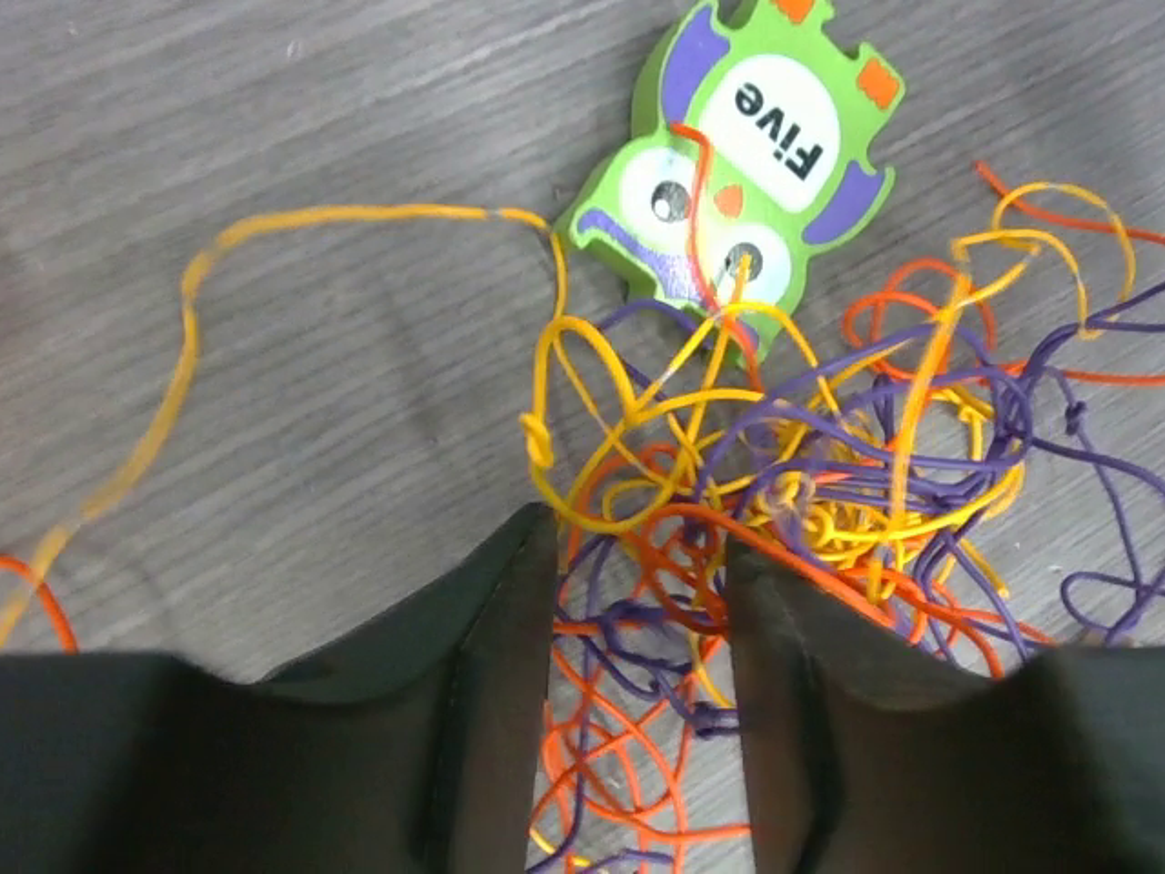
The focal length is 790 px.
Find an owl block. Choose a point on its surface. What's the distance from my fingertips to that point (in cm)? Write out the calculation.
Where the fingertips would meet: pixel (638, 536), depth ≈ 14.9 cm
Owl block: pixel (787, 99), depth ≈ 15.4 cm
Ahead = object depth - fingertip depth = 15.4 - 14.9 = 0.5 cm
Right of the fingertips ≈ 2.9 cm
Down from the fingertips ≈ -8.5 cm
Total distance = √(ahead² + right² + down²) = √(0.5² + 2.9² + (-8.5)²) = 9.0 cm
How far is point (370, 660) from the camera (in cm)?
7.7
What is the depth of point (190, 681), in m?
0.04
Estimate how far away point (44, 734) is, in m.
0.03
